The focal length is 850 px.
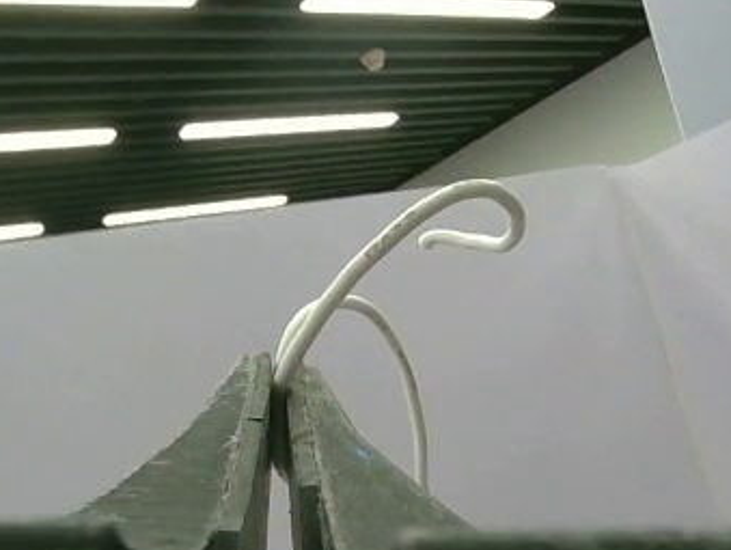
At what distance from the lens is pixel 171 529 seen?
7.5cm

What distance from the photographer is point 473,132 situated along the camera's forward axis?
420.9cm

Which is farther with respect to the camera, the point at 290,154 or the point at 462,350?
the point at 290,154

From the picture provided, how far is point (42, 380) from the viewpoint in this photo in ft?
2.09

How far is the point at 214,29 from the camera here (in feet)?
8.97

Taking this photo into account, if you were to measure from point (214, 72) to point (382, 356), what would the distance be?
7.844 ft

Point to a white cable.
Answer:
(359, 264)

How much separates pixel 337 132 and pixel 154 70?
1.10 metres

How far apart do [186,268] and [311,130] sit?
9.843 ft

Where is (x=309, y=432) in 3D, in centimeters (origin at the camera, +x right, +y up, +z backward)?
(-0.7, -2.0, -10.6)

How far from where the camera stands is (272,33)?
9.408 ft

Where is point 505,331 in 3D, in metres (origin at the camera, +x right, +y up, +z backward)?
(0.142, -0.057, -0.882)

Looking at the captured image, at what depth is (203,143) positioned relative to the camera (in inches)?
137.02

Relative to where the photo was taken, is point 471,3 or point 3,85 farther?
point 471,3

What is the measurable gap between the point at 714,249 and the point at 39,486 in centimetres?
71.0

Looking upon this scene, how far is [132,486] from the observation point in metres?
0.09

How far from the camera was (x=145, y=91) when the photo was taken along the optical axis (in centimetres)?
297.2

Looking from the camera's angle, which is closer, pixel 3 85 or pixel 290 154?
pixel 3 85
